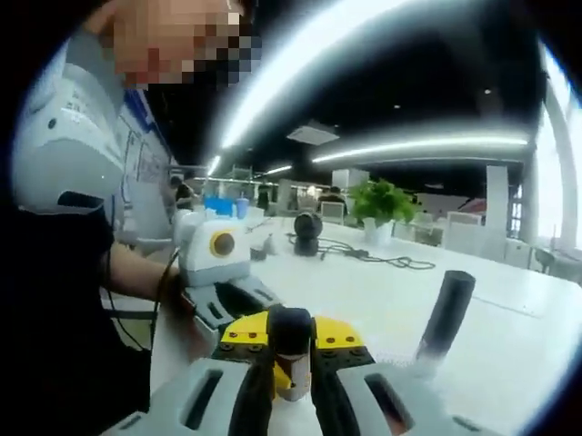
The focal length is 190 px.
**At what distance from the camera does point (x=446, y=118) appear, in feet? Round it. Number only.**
7

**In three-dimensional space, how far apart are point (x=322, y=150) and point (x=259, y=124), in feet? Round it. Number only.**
6

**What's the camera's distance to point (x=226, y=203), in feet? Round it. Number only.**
5

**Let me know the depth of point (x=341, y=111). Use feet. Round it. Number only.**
9

